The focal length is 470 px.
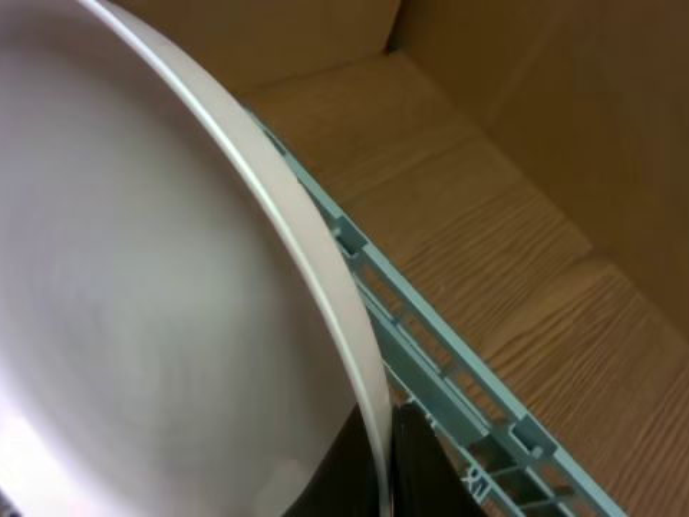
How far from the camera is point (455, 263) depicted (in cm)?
46.7

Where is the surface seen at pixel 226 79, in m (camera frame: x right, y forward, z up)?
(-0.125, 0.505, 0.190)

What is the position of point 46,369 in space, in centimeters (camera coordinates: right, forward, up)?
(-11.0, 18.1, -4.1)

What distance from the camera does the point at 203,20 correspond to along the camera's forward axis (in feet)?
1.443

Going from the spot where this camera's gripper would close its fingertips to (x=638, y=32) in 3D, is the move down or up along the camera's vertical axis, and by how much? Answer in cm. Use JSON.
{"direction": "up", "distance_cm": 23.4}

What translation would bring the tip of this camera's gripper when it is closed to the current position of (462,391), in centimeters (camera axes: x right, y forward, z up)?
(8.0, 24.6, -6.4)

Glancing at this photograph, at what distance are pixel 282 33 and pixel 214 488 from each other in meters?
0.465

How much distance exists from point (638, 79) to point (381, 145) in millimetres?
262

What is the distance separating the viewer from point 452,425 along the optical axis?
1.151 ft

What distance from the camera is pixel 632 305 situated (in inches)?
19.35

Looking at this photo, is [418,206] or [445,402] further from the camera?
[418,206]

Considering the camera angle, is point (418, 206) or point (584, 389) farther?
point (418, 206)

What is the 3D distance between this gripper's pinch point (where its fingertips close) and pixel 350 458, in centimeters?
2.7

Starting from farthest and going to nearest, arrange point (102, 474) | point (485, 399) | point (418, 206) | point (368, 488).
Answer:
1. point (418, 206)
2. point (485, 399)
3. point (102, 474)
4. point (368, 488)

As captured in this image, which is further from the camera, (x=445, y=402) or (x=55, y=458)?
(x=445, y=402)

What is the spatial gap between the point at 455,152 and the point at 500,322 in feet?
0.709

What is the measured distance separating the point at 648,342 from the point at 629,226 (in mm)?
127

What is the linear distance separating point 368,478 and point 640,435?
468 mm

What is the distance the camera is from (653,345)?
1.547 ft

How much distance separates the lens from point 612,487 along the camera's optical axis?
1.267ft

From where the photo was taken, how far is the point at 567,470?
0.283 meters

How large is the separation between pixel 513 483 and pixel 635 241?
30.7 cm

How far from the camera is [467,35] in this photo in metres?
0.517

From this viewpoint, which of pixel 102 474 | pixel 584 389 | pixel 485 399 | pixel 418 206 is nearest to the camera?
pixel 102 474

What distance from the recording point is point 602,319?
0.472 metres

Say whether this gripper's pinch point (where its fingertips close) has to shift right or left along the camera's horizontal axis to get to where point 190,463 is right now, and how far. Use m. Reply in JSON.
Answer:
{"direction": "left", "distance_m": 0.061}

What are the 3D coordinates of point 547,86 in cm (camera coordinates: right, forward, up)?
(21.5, 47.3, 18.2)
